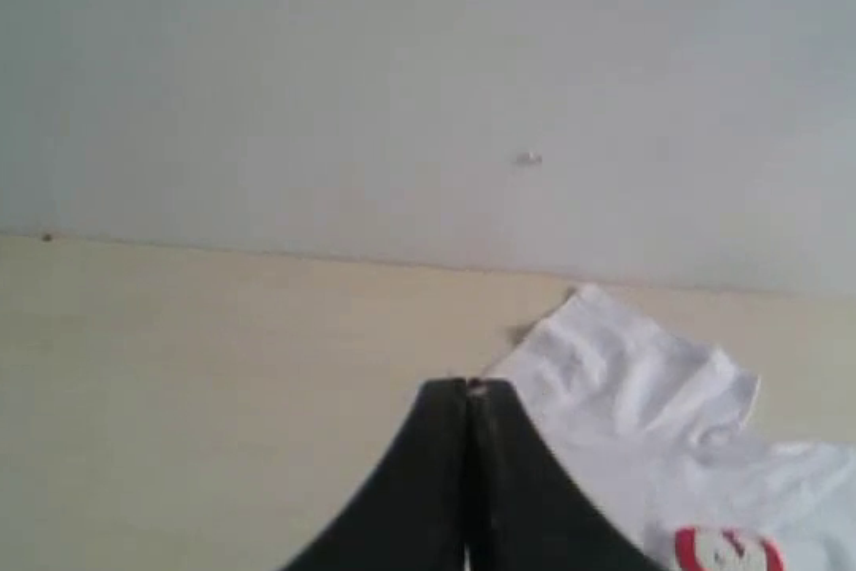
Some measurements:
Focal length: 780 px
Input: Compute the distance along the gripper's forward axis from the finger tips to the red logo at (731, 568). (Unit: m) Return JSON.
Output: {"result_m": 0.278}
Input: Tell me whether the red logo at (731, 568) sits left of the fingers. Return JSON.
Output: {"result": false}
